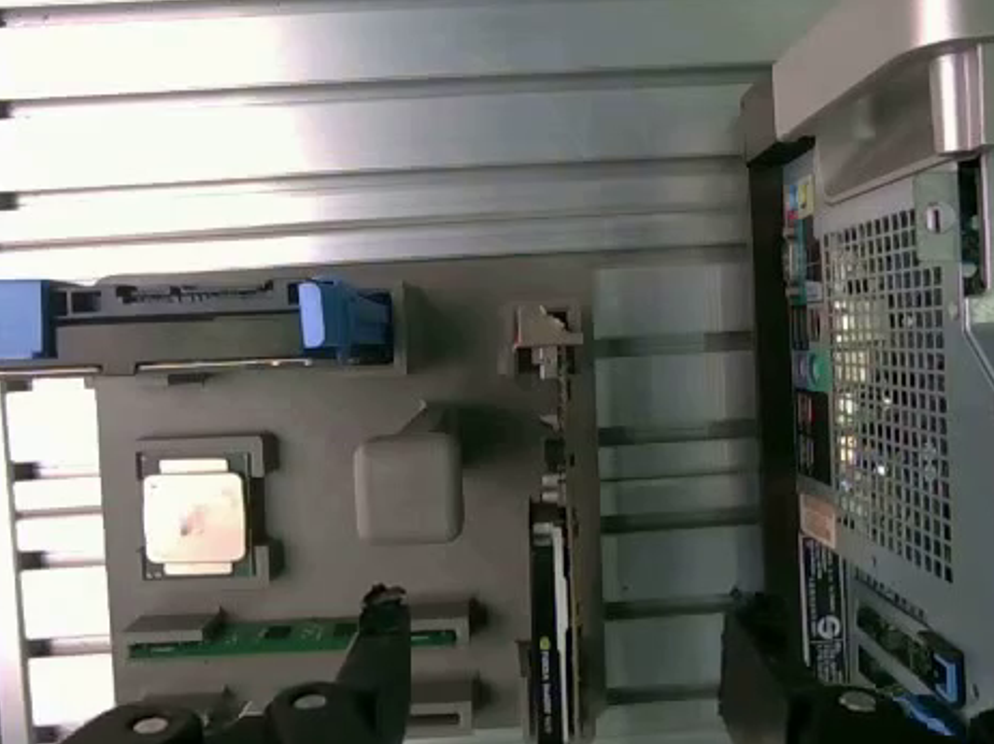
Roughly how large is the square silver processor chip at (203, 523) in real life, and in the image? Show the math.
Physical span ≈ 4.2 cm
Opposite edges: (145, 525), (246, 522)
Apparent span = √((246 − 145)² + (525 − 522)²) = 101 px
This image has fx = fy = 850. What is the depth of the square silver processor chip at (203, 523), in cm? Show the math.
Depth = focal length × physical span ÷ apparent span = 850 × 4.2 ÷ 101 = 35.3 cm
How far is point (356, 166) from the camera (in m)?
0.374
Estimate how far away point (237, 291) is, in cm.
22.1
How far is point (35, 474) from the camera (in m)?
0.377
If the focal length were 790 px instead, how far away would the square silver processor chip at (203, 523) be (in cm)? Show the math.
Depth = focal length × physical span ÷ apparent span = 790 × 4.2 ÷ 101 = 32.9 cm
